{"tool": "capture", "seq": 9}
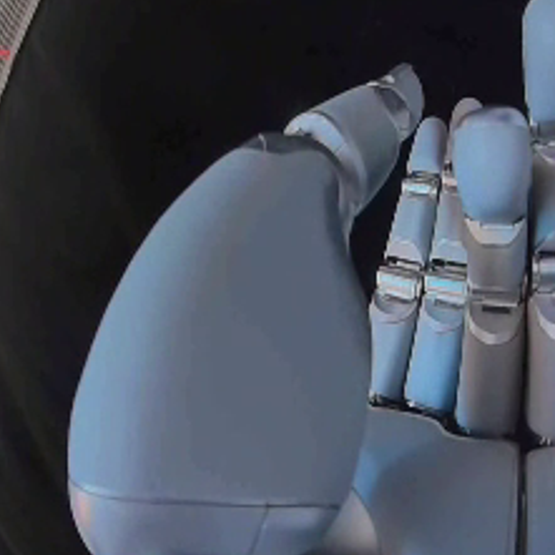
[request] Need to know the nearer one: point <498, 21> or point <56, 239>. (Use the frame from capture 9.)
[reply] point <498, 21>
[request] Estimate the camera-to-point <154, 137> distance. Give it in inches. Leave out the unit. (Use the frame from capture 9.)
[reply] 27.2
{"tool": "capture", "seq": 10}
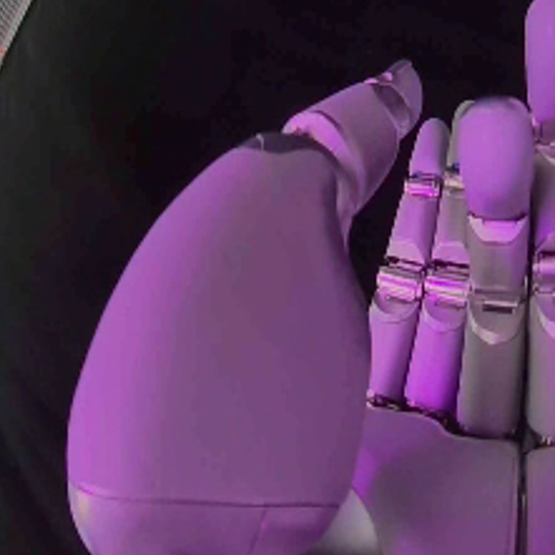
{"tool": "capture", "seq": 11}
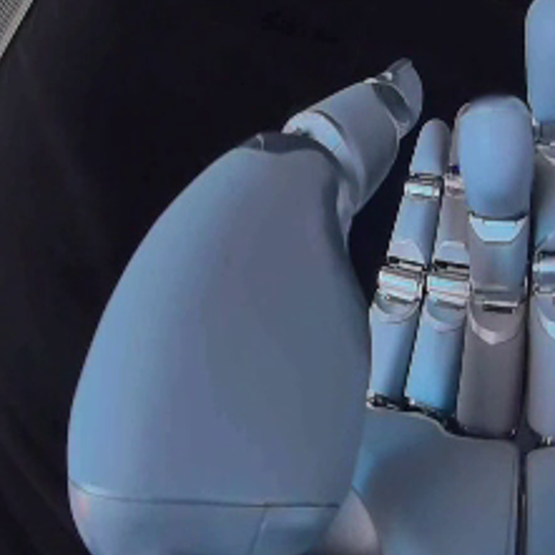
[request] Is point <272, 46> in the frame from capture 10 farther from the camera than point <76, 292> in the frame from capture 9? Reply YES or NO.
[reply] NO
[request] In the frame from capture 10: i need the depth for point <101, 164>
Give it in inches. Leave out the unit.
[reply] 28.2
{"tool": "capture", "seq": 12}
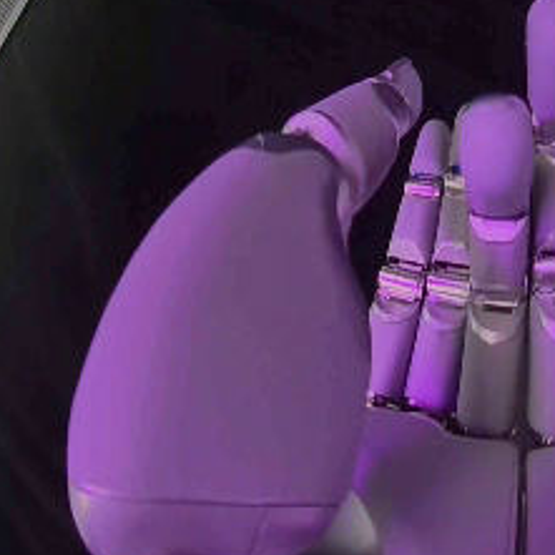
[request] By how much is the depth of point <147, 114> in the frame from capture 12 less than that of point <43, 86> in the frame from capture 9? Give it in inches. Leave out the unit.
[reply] 5.2
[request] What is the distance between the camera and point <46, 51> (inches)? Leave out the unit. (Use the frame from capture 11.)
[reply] 32.3
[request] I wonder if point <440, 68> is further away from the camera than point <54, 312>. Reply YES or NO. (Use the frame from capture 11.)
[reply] NO
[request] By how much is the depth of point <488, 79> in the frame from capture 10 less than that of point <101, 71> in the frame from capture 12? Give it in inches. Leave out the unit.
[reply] 9.3
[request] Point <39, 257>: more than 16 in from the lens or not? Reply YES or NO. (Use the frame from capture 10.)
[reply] YES
